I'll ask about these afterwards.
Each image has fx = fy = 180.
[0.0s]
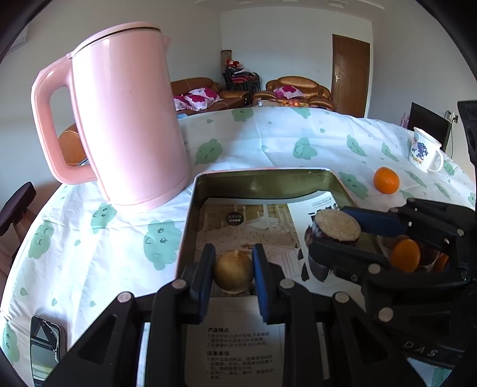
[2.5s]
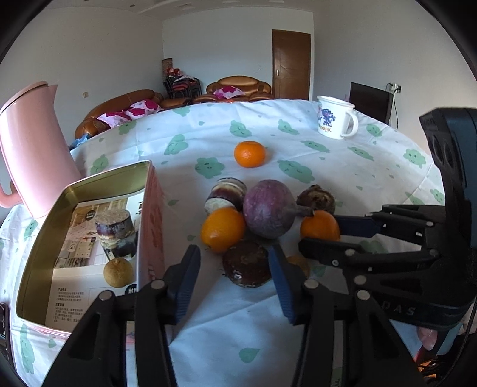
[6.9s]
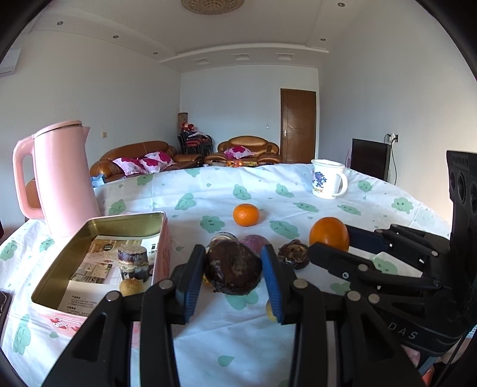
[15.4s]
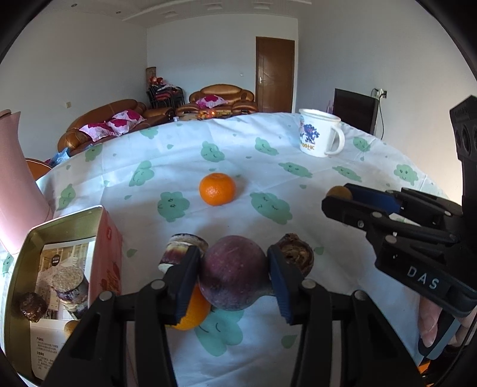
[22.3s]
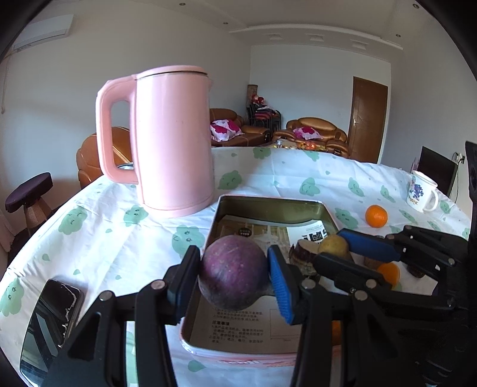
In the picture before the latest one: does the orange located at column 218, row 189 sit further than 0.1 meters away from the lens Yes.
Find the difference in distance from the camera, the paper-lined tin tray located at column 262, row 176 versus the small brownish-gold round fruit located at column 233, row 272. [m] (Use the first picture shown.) Relative to the camera, the paper-lined tin tray located at column 262, row 176 is deeper than the small brownish-gold round fruit located at column 233, row 272 by 0.095 meters.
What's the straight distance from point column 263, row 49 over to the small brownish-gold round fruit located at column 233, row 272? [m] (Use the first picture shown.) As the crow flies, point column 263, row 49 to the small brownish-gold round fruit located at column 233, row 272 is 4.641 meters.
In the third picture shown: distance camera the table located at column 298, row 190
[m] The table located at column 298, row 190 has a depth from the camera of 0.512 meters.
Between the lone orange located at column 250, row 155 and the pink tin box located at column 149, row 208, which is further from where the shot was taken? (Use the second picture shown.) Comparing how far the pink tin box located at column 149, row 208 and the lone orange located at column 250, row 155 are from the camera, the farther is the lone orange.
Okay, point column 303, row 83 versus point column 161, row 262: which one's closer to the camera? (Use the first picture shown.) Measured from the camera, the closer of point column 303, row 83 and point column 161, row 262 is point column 161, row 262.
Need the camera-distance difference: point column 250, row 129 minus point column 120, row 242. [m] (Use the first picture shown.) Along the optical axis, point column 250, row 129 is offset behind point column 120, row 242 by 0.147 meters.
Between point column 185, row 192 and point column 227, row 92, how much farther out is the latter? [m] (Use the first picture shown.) Relative to point column 185, row 192, point column 227, row 92 is further back by 2.789 meters.
